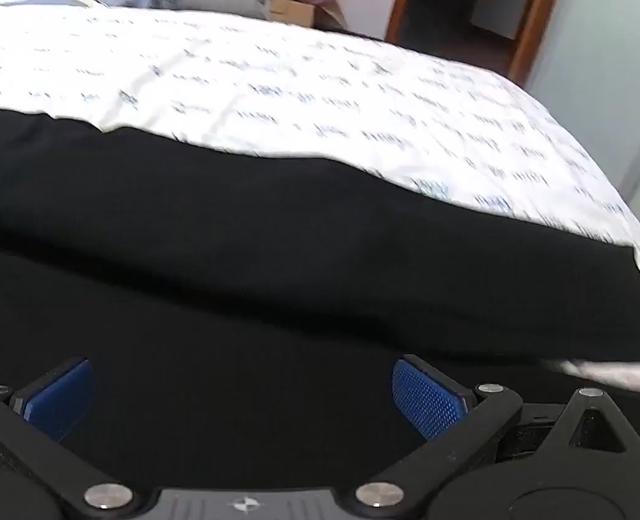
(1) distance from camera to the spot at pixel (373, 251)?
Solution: It's roughly 29.8 centimetres from the lens.
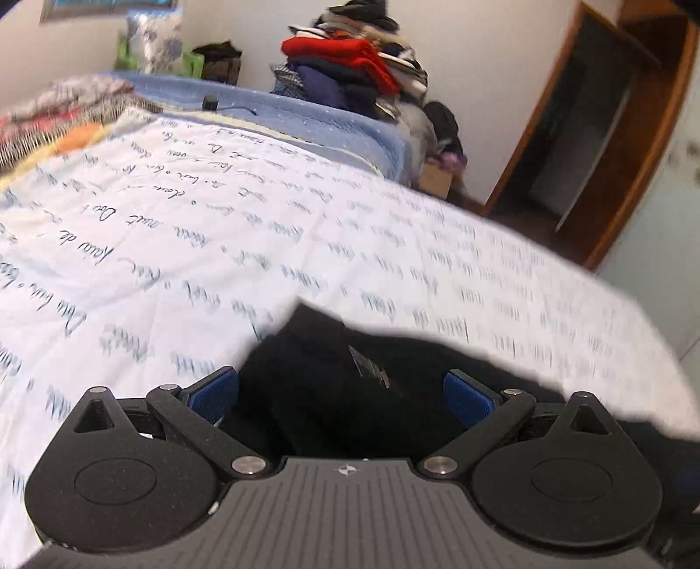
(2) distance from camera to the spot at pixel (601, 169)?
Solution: It's roughly 217.9 centimetres from the lens.
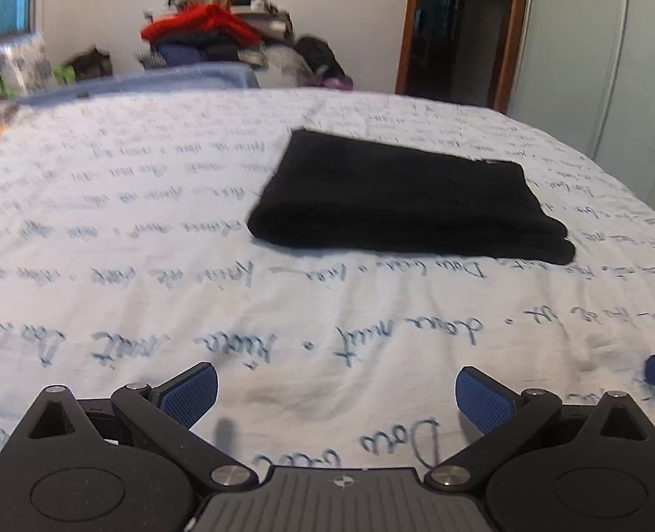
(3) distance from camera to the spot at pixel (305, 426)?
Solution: It's roughly 15.5 centimetres from the lens.
